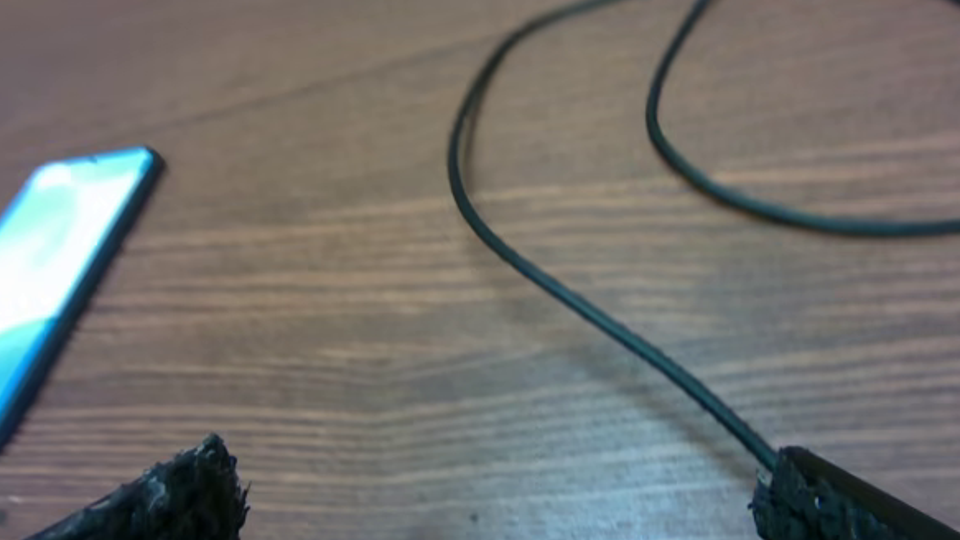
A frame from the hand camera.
[request] How far sideways must you move the gripper to be aligned with the phone at 63,226?
A. right by 216 mm B. left by 216 mm
[reply] B.
[request] What's the range from the camera to the phone at 63,226?
A. 253 mm B. 423 mm
[reply] A.
